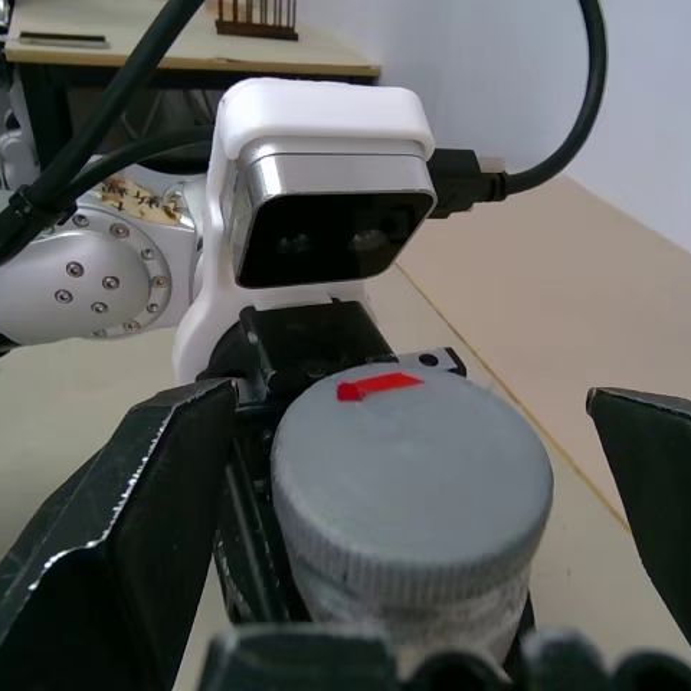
Prompt: Before I do anything, I need to know how wide the lid is. I need it in cm. Just the number.
Response: 5

Prompt: Say the depth of the lid. I need it in cm. Just the number.
Response: 9

